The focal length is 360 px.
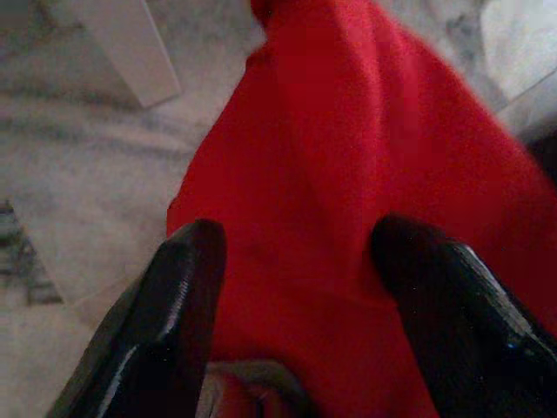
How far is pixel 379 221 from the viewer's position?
0.314 ft

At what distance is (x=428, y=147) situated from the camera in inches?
4.23

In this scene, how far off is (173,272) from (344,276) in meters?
0.049

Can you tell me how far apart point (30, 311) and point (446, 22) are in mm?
673

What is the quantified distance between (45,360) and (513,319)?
0.443 m

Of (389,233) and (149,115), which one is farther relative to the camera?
(149,115)

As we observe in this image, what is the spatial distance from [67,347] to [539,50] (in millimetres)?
774

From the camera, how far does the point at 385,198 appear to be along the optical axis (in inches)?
4.02

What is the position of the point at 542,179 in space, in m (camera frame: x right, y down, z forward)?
(0.072, -0.008, 0.097)

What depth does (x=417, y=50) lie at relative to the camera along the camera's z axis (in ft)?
0.358

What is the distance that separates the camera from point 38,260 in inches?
14.97

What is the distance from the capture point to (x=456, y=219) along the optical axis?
10.5 cm

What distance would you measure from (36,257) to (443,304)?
43.4 cm

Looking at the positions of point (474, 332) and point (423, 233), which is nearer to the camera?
point (474, 332)

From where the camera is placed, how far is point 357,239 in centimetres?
9.4

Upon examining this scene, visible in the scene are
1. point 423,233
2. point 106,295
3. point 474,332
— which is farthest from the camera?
point 106,295

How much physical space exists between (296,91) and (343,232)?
42 mm

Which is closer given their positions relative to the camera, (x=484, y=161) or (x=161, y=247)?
(x=161, y=247)

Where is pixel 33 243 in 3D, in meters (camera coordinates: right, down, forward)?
(-0.274, 0.037, 0.383)

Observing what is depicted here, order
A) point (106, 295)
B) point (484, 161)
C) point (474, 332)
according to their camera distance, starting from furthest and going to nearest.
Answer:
point (106, 295)
point (484, 161)
point (474, 332)

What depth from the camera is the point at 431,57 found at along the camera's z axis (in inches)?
4.26

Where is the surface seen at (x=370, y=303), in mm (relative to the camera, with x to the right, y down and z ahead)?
(24, 26, 97)

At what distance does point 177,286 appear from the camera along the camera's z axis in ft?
0.212
